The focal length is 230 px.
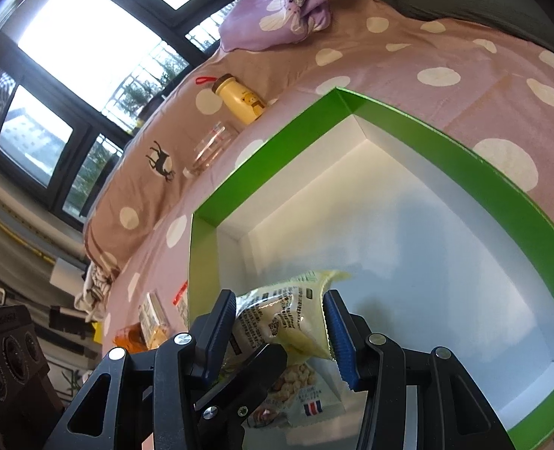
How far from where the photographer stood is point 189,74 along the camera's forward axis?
1.688 ft

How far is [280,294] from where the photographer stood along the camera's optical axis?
4.47 inches

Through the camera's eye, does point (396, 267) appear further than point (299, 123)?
No

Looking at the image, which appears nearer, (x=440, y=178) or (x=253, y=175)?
(x=440, y=178)

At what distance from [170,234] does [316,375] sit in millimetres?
408

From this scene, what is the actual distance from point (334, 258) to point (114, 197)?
0.655m

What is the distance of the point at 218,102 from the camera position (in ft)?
1.632

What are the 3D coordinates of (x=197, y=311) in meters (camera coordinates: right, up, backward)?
(-0.063, -0.067, -0.165)

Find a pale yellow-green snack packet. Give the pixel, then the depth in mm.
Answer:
(280, 313), 109 mm

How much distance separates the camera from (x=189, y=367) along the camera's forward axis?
65mm

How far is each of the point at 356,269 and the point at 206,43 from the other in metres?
1.298

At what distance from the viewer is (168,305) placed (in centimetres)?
32.2

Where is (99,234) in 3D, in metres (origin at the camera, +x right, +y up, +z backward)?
(-0.572, -0.023, -0.587)

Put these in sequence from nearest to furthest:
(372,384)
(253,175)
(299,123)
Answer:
1. (372,384)
2. (299,123)
3. (253,175)

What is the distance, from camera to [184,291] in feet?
0.998

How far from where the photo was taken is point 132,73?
34.30 inches

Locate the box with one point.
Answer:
(443, 292)

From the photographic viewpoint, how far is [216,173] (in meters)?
0.444

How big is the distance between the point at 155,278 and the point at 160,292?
0.175 feet
